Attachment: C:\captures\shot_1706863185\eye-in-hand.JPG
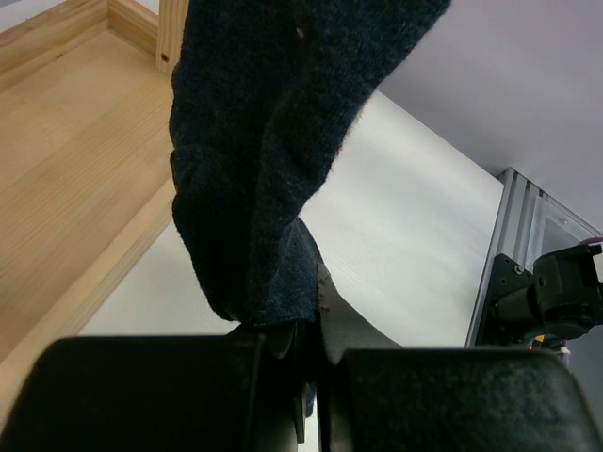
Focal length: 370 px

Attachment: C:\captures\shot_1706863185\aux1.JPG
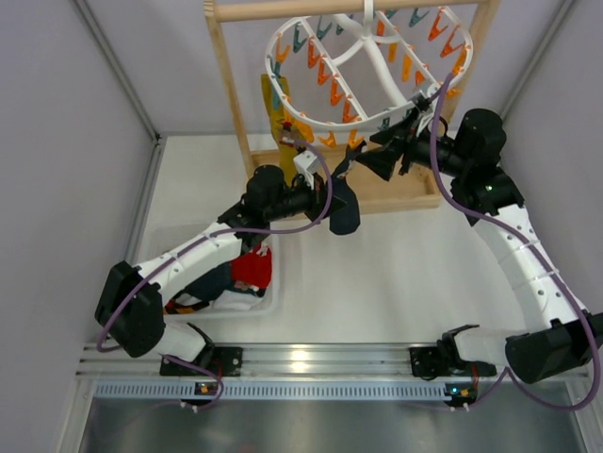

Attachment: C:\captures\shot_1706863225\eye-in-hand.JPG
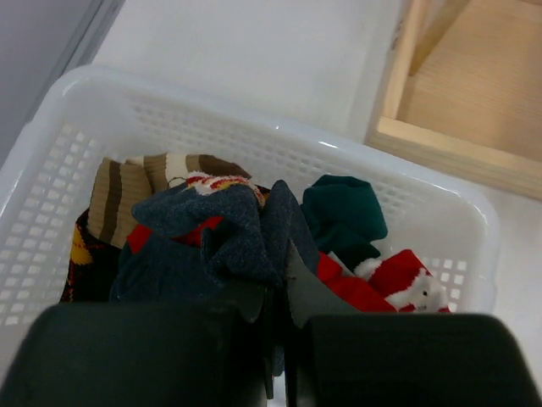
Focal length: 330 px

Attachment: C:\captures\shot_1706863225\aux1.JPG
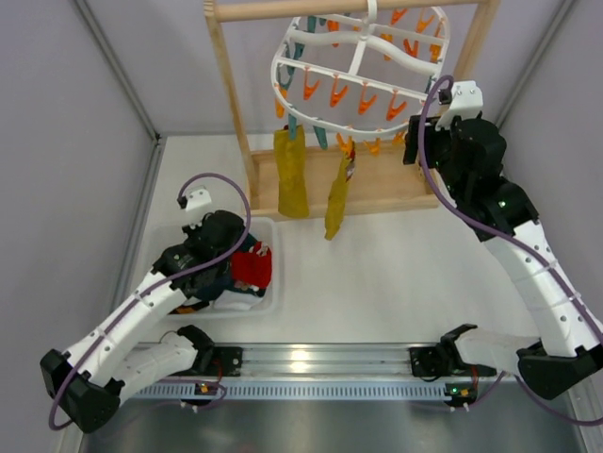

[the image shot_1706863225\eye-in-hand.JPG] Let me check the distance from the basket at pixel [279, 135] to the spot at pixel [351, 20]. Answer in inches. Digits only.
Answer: 9
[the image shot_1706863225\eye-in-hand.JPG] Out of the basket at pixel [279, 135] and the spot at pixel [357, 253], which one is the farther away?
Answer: spot at pixel [357, 253]
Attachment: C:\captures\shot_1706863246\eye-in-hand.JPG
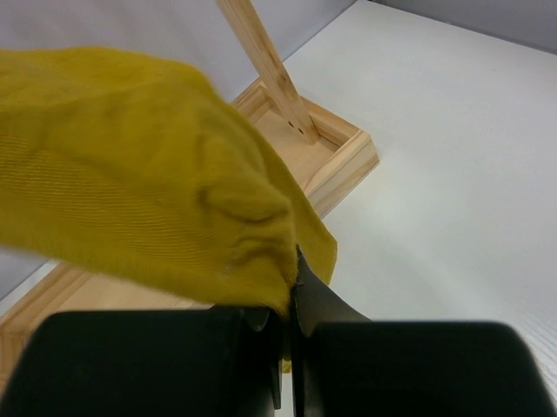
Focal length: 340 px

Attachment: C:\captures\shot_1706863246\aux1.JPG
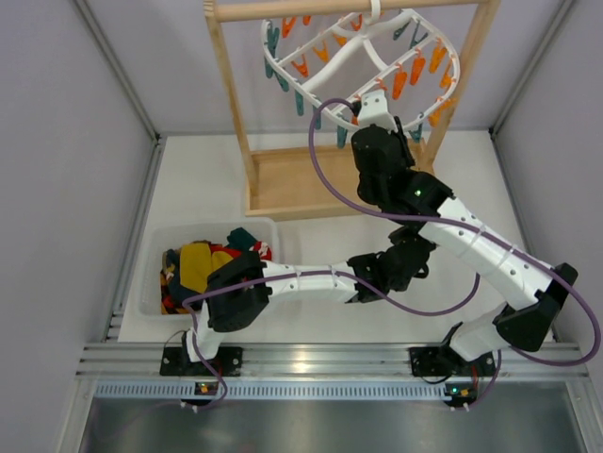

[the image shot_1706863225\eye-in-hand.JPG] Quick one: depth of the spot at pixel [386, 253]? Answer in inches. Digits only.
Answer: 12
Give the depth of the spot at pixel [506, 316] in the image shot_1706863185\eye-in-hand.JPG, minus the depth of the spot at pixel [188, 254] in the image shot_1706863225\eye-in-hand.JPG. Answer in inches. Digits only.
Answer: 10
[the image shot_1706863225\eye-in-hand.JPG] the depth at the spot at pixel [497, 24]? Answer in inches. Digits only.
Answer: 14
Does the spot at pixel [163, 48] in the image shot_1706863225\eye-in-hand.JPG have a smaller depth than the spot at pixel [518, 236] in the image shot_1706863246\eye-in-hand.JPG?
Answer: No.
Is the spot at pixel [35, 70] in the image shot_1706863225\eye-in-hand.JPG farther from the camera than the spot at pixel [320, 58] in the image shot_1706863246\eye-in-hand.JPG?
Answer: No.
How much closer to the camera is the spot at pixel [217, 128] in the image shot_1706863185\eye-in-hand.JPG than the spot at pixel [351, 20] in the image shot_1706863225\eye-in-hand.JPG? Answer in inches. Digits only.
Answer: 11
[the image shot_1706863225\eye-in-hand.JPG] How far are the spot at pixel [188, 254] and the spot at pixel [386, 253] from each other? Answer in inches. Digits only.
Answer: 7
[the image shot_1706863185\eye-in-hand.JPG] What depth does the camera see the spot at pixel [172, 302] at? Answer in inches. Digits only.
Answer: 14
